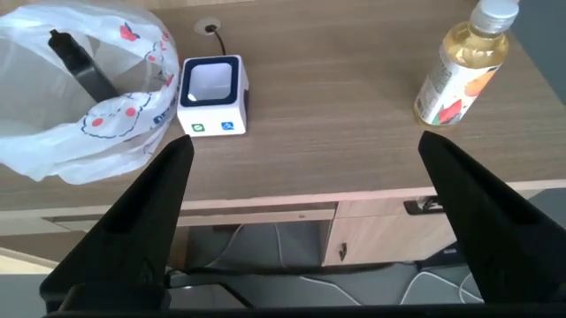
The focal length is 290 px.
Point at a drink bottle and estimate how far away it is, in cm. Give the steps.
Location: (460, 65)
Edges: (441, 46), (494, 73)
Apparent size = sqrt((494 - 441)^2 + (73 - 46)^2) = 59 px
Real size: about 7.5 cm
Distance from the camera = focal length * real size / apparent size = 290 * 7.5 / 59 = 36.9 cm
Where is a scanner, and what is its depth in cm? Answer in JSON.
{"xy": [212, 93], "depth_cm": 41.7}
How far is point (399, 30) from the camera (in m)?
0.562
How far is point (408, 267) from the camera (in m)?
1.013
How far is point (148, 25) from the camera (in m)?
0.424
